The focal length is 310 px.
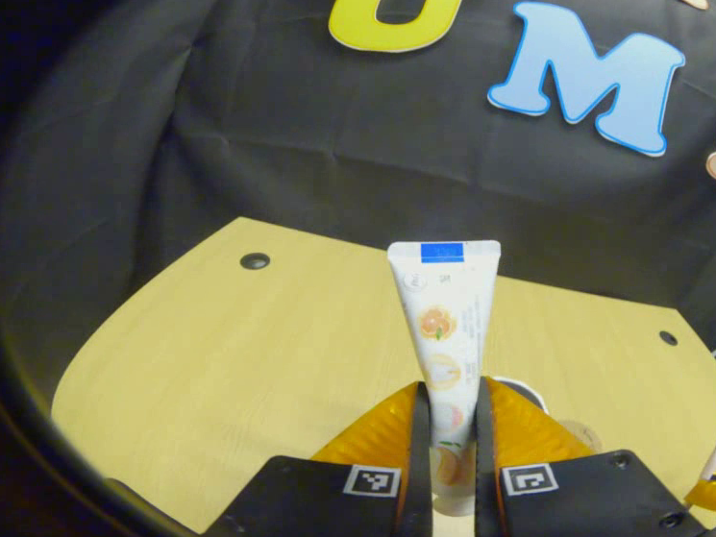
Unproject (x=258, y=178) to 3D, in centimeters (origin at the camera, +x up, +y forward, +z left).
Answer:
(23.7, 69.6, 25.5)

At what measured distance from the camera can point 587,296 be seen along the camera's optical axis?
569mm

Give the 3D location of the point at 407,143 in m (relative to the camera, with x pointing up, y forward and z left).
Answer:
(0.280, 0.558, -0.084)

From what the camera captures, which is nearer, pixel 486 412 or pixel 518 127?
pixel 486 412

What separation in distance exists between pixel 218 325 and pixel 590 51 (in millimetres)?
860

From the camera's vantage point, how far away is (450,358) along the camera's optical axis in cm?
9.6

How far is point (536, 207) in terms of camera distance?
528 mm

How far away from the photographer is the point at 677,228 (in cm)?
41.4

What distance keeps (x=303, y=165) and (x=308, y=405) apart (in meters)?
0.54

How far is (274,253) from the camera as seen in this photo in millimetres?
619

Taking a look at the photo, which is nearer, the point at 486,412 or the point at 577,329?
the point at 486,412

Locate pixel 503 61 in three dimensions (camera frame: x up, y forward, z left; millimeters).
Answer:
(458, 414, -238)

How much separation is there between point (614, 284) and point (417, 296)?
0.73 metres

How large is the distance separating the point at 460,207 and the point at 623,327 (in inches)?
18.70

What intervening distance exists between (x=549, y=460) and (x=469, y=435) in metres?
0.04

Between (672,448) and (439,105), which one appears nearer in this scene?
(672,448)

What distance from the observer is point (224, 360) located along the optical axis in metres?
0.37

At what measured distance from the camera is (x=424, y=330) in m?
0.09

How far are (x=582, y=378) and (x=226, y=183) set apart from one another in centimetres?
90.8

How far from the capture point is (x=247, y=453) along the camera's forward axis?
0.26m

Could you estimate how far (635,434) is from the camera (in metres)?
0.24

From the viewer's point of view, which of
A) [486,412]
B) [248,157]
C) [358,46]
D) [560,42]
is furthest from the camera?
[248,157]

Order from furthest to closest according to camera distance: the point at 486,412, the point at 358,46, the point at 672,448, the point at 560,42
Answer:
the point at 358,46 → the point at 560,42 → the point at 672,448 → the point at 486,412
